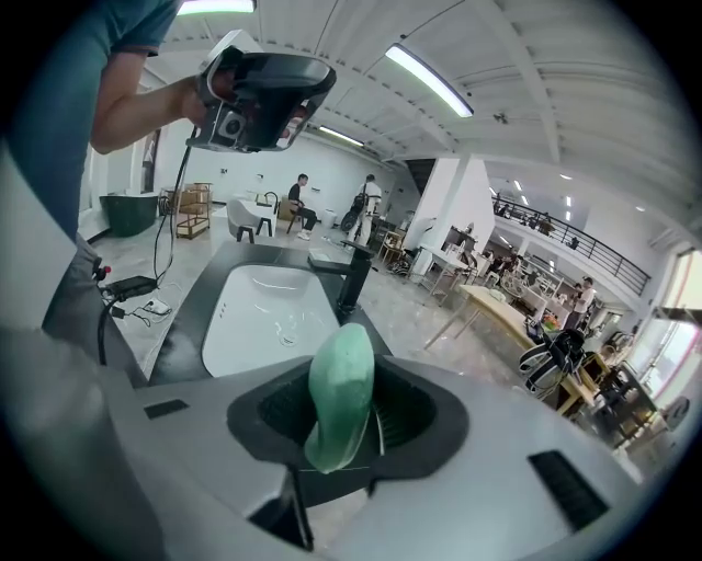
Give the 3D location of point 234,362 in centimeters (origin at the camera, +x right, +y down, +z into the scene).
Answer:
(-25.9, 18.7, 28.5)

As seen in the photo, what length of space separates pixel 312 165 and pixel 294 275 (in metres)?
5.136

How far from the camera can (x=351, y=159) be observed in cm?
457.5

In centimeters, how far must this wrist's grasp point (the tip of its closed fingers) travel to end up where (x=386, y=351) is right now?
30.5

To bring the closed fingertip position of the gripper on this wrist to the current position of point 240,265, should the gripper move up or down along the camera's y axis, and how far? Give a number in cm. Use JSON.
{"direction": "up", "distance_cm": 8.9}

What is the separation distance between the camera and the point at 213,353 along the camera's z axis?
0.237 meters

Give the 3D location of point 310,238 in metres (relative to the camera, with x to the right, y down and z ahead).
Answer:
(-0.967, -0.866, 3.615)

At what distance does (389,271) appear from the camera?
3300mm

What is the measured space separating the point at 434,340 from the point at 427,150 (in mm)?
3814

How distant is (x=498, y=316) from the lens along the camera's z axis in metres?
0.998

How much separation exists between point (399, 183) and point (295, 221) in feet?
12.431

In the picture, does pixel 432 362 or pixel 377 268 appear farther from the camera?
pixel 377 268

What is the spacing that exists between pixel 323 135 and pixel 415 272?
449.1cm

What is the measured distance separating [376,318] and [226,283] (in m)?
1.621

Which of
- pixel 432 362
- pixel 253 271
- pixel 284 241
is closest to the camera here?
pixel 253 271

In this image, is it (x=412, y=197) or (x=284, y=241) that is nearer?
(x=284, y=241)

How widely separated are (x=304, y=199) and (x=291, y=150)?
1.554 metres

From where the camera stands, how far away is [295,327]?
0.520 m

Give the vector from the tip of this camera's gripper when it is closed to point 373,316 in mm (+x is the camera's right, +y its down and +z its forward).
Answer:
(239, 409, 1737)

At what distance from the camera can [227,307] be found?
0.372m

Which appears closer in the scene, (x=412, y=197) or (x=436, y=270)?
(x=436, y=270)

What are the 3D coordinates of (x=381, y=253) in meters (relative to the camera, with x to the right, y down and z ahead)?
(0.666, -0.540, 3.860)

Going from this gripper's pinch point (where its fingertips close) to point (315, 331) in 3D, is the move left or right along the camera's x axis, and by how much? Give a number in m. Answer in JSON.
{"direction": "left", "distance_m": 0.113}

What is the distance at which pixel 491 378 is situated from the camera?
1330 mm

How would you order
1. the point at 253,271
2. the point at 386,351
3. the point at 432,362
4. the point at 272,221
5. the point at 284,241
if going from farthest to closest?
the point at 284,241 → the point at 272,221 → the point at 432,362 → the point at 253,271 → the point at 386,351

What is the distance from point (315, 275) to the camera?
612mm

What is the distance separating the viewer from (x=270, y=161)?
387.8 centimetres
